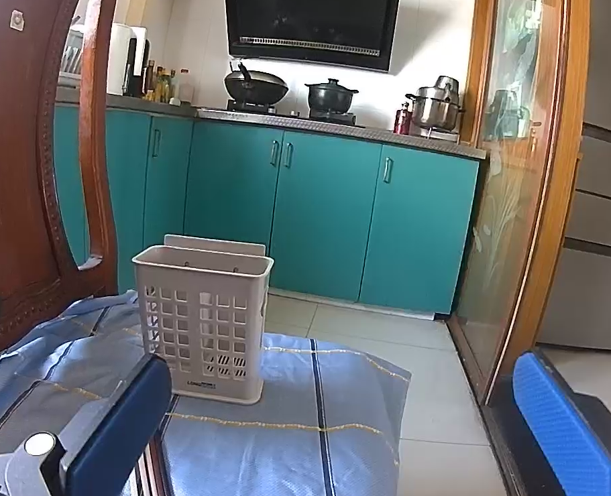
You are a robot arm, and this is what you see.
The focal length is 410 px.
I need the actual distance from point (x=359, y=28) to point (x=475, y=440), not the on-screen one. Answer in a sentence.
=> It's about 6.2 ft.
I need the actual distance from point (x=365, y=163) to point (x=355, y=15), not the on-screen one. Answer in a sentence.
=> It's about 2.7 ft.
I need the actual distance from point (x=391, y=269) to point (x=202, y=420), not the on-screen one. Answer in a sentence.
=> It's about 4.8 ft.
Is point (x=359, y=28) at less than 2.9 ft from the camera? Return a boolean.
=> False
